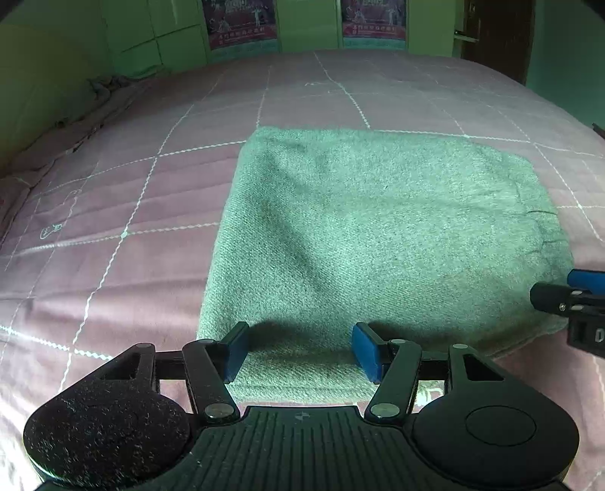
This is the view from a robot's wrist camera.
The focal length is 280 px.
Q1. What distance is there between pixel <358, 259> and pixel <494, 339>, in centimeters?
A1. around 10.7 centimeters

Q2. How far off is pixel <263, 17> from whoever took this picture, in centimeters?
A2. around 111.7 centimeters

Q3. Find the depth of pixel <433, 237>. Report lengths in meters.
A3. around 0.186 meters

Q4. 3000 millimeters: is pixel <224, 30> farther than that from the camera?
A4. nope

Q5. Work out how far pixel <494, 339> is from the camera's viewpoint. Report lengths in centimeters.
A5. around 14.2 centimeters

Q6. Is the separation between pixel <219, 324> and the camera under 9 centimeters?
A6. nope

